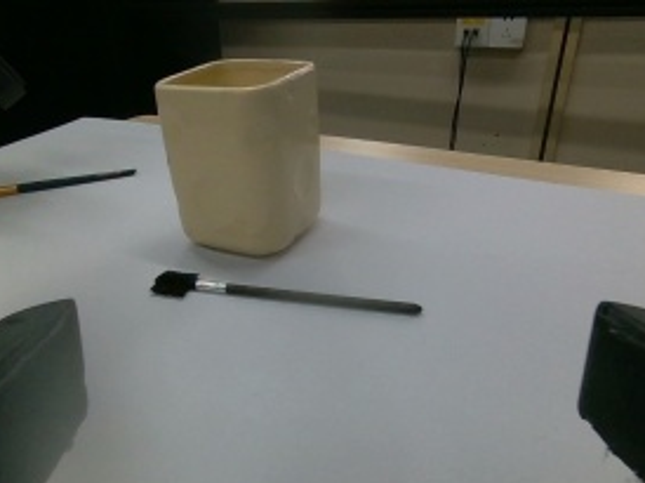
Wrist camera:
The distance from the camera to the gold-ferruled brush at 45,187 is 47.8 centimeters.
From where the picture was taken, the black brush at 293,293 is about 29.9 centimeters away.
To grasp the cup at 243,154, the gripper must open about 9.7 centimeters.
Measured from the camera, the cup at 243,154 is 29.5 centimeters away.
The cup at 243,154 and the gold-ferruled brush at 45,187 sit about 27.1 centimeters from each other.
